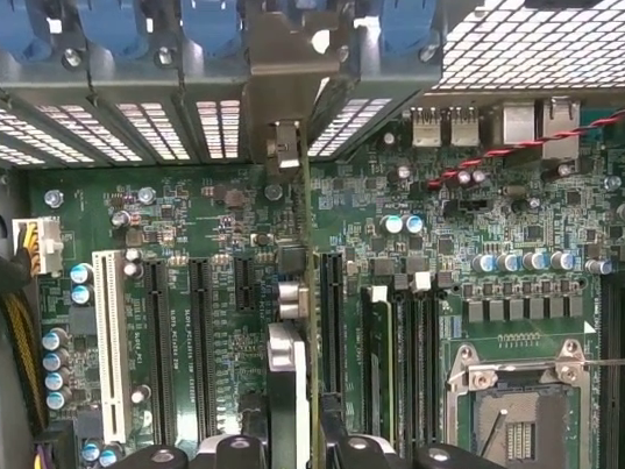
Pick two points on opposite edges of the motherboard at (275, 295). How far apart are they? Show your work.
True size ~ 27.8 cm
Endpoints: (38, 282), (602, 313)
Size in pixels = sqrt((602 - 38)**2 + (313 - 282)**2) = 565 px
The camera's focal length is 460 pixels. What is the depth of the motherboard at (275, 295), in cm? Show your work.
Distance = focal length * true size / size in pixels = 460 * 27.8 / 565 = 22.6 cm
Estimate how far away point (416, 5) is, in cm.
9.3
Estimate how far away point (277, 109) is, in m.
0.129
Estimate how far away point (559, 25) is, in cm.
12.7
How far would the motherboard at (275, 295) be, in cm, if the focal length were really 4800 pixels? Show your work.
Distance = focal length * true size / size in pixels = 4800 * 27.8 / 565 = 236.2 cm
